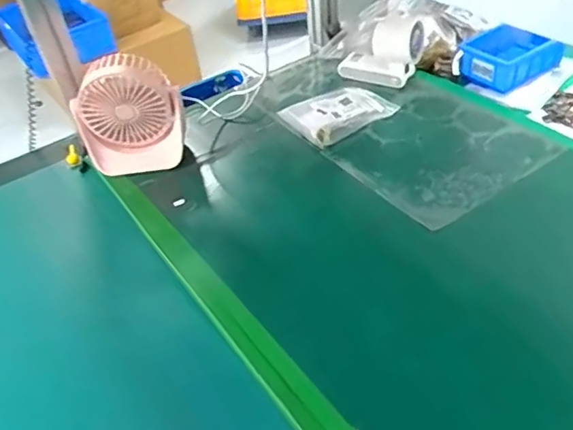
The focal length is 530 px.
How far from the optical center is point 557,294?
73.7cm

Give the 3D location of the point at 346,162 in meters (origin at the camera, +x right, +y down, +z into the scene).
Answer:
(0.077, -0.067, 0.678)

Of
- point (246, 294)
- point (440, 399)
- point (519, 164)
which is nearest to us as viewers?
point (519, 164)

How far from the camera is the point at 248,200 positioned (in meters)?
0.680

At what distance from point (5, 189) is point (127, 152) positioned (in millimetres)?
175

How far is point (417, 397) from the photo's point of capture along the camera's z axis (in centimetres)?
80.1

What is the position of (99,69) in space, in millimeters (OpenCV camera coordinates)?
(-217, -170, 618)

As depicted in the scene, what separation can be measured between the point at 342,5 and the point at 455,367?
0.614 meters

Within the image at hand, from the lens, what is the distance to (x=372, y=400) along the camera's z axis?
0.805 m

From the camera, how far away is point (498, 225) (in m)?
0.702

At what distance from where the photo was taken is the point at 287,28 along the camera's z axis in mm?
2505

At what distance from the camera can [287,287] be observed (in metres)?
0.707

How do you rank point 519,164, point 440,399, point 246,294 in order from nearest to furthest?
point 519,164 → point 246,294 → point 440,399

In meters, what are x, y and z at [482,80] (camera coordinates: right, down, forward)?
(0.291, -0.200, 0.790)

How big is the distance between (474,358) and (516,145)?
0.321 metres

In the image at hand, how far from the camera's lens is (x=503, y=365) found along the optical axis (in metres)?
0.775

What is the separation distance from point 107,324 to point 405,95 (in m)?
0.523

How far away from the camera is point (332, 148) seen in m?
0.694

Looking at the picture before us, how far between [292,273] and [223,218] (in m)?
0.116

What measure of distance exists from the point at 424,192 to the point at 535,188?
16.1cm

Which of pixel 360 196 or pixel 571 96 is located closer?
pixel 360 196
